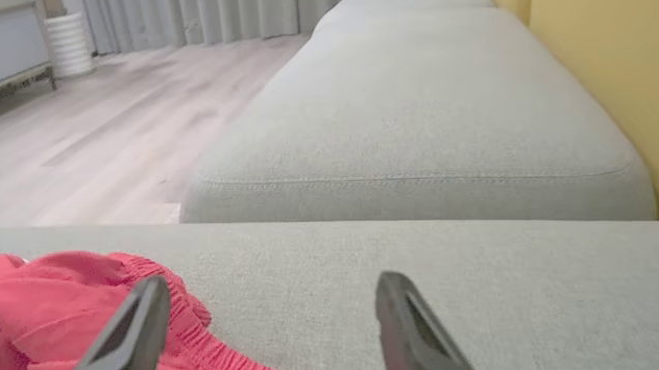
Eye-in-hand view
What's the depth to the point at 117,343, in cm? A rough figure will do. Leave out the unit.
9

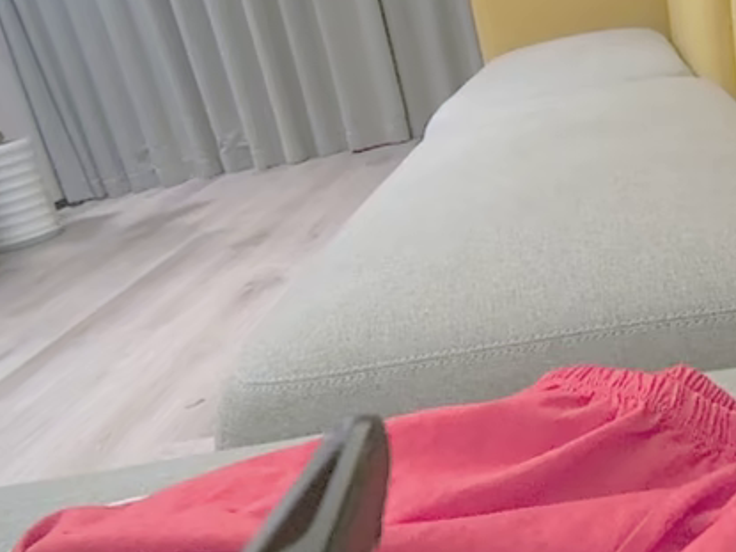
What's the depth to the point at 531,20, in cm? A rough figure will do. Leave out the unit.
286

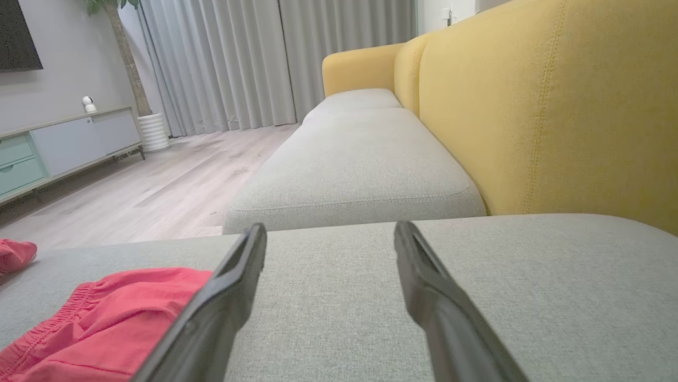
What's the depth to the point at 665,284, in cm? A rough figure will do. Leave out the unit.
29

